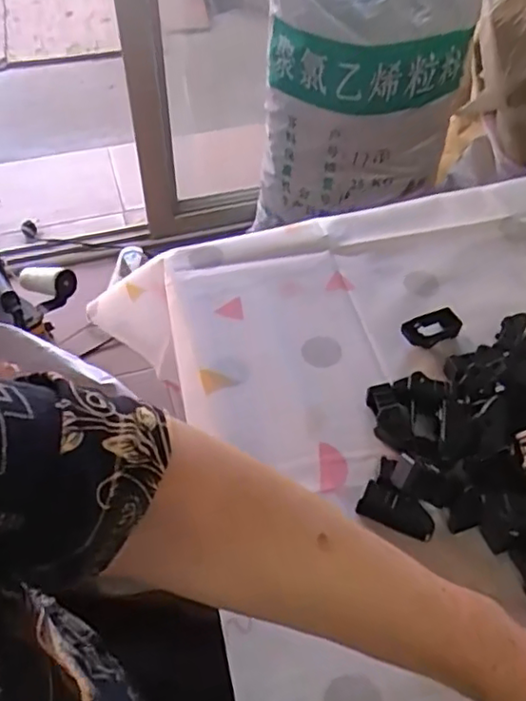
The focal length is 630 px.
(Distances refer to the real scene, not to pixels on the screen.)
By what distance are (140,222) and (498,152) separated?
81.3cm

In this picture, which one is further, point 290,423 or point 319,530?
point 290,423

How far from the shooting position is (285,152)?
1.099 meters

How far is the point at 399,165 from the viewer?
1.113 m

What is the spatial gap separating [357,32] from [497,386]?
68.5 cm

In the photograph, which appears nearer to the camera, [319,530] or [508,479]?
[319,530]

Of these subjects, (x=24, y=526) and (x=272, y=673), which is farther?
(x=272, y=673)

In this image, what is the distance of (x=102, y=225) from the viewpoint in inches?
58.21

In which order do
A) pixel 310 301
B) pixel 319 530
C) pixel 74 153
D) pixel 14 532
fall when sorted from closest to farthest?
pixel 14 532 → pixel 319 530 → pixel 310 301 → pixel 74 153

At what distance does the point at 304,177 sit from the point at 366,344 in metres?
0.679

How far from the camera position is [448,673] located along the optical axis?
32.4 centimetres

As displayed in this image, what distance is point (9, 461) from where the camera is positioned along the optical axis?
0.240 meters

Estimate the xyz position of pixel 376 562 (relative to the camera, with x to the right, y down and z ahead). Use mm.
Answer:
(56, 104, 320)

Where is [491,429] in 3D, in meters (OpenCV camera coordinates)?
(0.156, 0.053, 0.440)

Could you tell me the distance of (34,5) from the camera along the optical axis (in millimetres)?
2092

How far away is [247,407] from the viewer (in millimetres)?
484

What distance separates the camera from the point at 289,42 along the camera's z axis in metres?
0.962

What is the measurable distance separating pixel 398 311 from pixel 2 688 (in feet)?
1.326

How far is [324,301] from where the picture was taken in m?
0.549

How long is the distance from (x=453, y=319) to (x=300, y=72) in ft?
2.087

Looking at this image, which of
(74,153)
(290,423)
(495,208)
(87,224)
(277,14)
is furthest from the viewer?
(74,153)

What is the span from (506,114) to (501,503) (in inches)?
34.28

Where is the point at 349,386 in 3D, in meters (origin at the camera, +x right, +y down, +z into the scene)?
(0.068, 0.027, 0.497)
